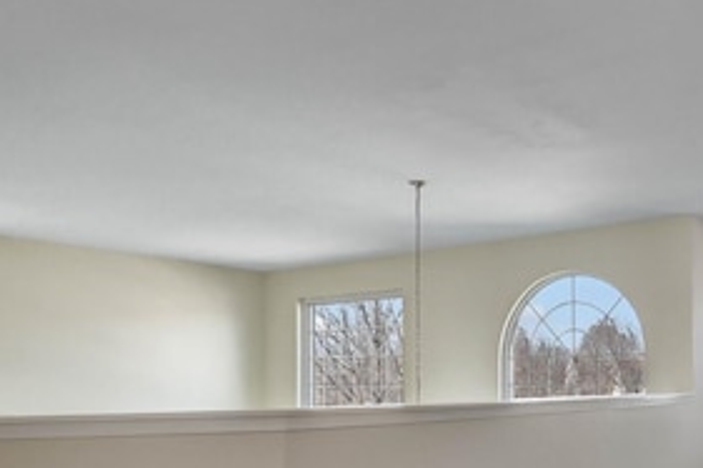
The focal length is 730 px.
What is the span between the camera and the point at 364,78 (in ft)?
12.1

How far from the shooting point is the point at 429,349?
7.96 meters

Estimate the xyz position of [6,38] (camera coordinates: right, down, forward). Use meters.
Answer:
(-1.37, -0.76, 3.52)

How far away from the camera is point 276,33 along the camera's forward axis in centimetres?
329

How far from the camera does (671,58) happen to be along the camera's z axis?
3.21 meters

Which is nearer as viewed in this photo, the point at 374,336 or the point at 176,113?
the point at 176,113

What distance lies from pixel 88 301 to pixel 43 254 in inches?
24.7

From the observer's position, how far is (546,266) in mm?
7033

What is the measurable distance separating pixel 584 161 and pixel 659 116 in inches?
34.7

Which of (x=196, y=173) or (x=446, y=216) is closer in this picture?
(x=196, y=173)

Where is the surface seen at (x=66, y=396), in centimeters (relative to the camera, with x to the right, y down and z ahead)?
(-285, 173, 811)

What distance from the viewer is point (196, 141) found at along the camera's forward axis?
4788mm

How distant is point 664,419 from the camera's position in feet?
17.5

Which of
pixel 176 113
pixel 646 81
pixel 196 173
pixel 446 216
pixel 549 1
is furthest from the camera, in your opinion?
pixel 446 216

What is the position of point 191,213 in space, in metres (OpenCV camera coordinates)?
(-1.29, -0.12, 6.72)

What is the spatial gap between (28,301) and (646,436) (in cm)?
608

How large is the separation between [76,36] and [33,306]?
5.19 metres

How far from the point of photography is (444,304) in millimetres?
7891

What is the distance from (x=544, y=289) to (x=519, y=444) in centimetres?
345

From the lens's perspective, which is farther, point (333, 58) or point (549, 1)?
point (333, 58)

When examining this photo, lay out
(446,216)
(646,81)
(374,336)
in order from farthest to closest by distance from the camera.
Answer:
(374,336), (446,216), (646,81)

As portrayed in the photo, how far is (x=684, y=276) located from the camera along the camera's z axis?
593 centimetres

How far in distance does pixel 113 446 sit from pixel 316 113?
2046 millimetres
